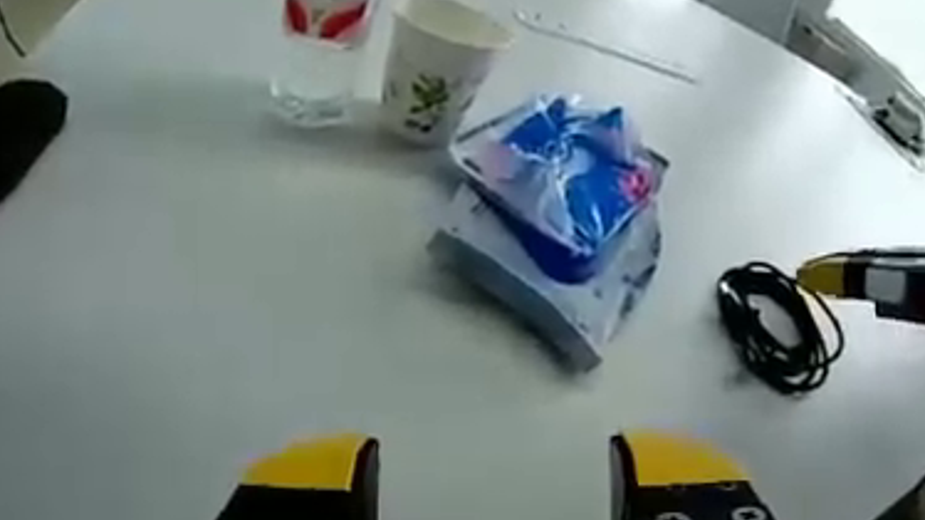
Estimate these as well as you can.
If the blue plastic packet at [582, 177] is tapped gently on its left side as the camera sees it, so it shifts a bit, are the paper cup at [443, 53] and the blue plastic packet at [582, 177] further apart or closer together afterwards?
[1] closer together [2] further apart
2
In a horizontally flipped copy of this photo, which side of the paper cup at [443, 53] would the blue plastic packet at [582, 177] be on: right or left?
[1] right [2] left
2
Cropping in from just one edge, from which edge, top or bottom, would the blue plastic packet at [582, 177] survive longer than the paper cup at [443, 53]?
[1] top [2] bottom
1
